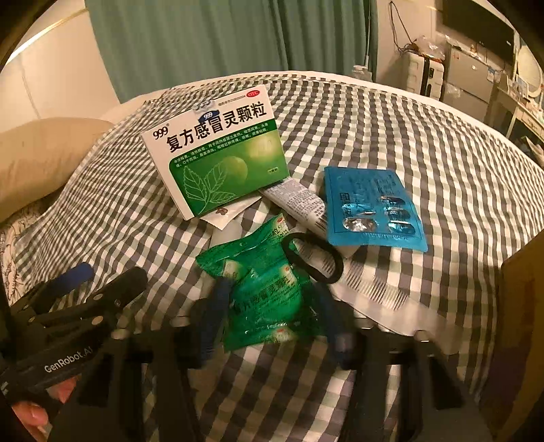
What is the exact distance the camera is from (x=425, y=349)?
0.174ft

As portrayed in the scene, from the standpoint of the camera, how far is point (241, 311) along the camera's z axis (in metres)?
0.11

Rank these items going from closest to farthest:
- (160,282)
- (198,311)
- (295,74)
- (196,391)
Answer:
(198,311)
(196,391)
(160,282)
(295,74)

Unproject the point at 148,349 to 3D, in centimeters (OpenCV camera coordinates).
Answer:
(-4.7, 4.6, 6.0)

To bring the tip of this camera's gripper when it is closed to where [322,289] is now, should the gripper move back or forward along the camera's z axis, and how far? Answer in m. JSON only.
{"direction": "back", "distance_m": 0.027}

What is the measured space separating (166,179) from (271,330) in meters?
0.12

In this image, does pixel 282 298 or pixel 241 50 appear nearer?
pixel 282 298

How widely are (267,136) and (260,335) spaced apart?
5.08 inches

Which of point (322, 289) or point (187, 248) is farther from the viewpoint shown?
point (187, 248)

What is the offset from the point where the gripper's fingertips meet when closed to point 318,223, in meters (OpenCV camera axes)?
(0.030, -0.040, 0.009)

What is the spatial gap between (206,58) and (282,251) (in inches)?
52.83

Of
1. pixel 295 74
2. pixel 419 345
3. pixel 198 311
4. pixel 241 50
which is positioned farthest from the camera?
pixel 241 50

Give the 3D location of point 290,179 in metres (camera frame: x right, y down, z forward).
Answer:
(0.016, -0.041, 0.174)

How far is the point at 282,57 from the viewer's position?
1510 mm

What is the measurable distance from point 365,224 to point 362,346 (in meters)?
0.07

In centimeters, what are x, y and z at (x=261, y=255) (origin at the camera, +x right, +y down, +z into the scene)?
(-0.6, 1.7, 12.8)

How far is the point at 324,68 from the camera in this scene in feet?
4.91

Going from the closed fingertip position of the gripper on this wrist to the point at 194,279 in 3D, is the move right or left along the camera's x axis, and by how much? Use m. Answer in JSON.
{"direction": "left", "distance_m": 0.059}

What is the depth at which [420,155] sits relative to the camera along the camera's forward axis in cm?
17.8

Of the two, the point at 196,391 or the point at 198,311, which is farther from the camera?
the point at 196,391

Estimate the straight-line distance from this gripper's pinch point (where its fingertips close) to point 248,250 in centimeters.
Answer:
2.8

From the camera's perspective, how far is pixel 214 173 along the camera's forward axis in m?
0.14

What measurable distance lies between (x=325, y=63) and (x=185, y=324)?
2.14m

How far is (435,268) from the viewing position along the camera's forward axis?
12.0cm

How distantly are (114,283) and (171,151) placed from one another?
9.5 centimetres

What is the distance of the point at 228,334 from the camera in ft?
0.35

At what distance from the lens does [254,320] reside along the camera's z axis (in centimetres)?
11.0
